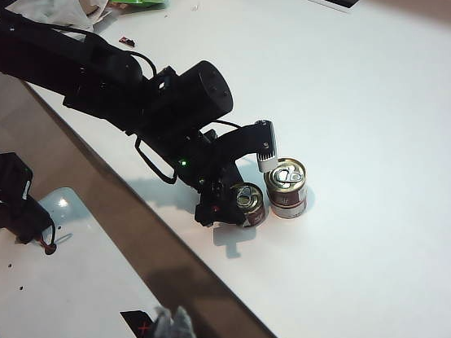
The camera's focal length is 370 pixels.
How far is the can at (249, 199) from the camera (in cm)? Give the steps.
Physical size ≈ 6.1 cm
Edges: (245, 182), (256, 224)
Apparent size = sqrt((256 - 245)^2 + (224 - 182)^2) = 43 px
Distance from the camera = focal length * physical size / apparent size = 370 * 6.1 / 43 = 52.5 cm
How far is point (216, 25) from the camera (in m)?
0.828
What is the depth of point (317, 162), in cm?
56.5
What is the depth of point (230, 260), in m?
0.511
